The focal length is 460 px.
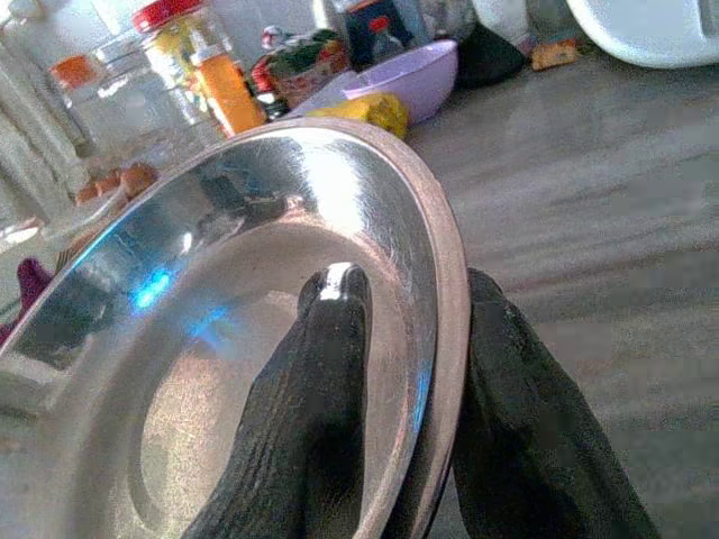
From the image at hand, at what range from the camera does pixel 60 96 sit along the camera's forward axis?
2.600 feet

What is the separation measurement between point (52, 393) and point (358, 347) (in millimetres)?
157

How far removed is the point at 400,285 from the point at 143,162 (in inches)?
30.84

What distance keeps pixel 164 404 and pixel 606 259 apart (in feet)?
0.63

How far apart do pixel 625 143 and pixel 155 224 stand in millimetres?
276

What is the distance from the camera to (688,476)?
0.12 metres

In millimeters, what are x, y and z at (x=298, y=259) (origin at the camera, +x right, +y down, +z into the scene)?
(-22, -1, 167)

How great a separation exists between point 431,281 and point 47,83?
3.192 feet

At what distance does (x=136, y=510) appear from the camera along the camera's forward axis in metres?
0.14

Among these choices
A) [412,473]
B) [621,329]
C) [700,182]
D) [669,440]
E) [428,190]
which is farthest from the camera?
[700,182]

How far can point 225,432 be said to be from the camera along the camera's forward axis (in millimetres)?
146

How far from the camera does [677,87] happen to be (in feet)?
1.07

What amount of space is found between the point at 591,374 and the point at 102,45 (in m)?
0.84

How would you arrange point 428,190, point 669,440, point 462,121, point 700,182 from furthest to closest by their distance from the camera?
1. point 462,121
2. point 700,182
3. point 669,440
4. point 428,190

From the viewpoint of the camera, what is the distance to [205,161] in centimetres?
17.5

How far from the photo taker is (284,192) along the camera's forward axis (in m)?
0.17

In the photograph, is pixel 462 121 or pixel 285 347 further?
pixel 462 121

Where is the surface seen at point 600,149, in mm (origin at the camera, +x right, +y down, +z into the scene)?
(155, -72, 291)

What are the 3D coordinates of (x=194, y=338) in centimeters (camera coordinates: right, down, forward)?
(-6.5, 3.0, 18.0)

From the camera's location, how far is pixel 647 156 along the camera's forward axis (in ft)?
0.86

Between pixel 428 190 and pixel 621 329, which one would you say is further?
pixel 621 329

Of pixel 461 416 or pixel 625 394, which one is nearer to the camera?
pixel 461 416

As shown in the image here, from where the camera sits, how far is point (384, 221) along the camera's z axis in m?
0.13
